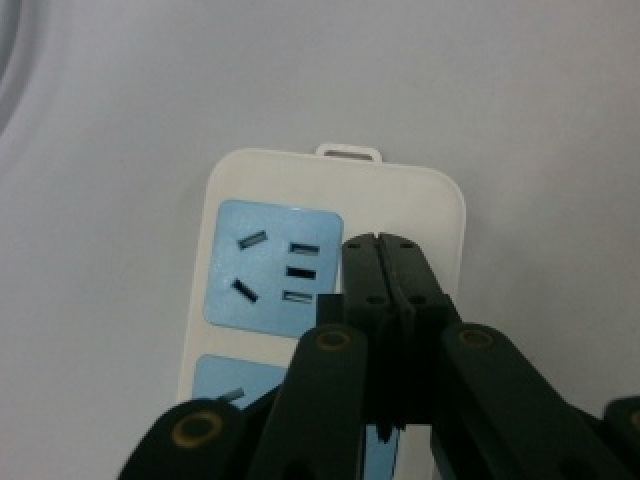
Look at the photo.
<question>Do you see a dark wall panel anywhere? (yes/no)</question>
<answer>No.</answer>
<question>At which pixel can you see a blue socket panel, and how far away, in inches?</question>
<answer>(275, 265), 4.6 inches</answer>
